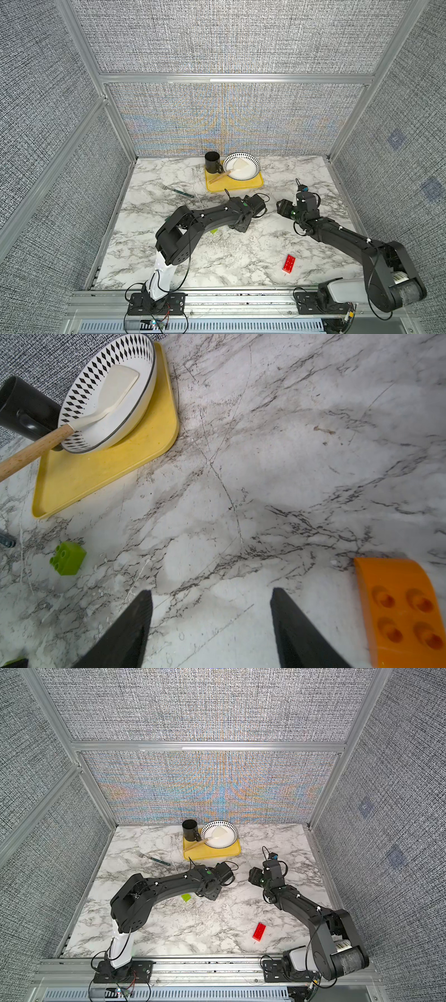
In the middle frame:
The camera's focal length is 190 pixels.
Q: The rounded orange brick at pixel x=403, y=611 left of the gripper?
A: No
Q: What is the remaining forward travel for the fingers to reach the rounded orange brick at pixel x=403, y=611? Tell me briefly.
A: Around 7 mm to go.
Q: Tell me whether the rounded orange brick at pixel x=403, y=611 is above or below the gripper axis in the wrist view, and how far. Tell me briefly.
A: Approximately 17 mm down.
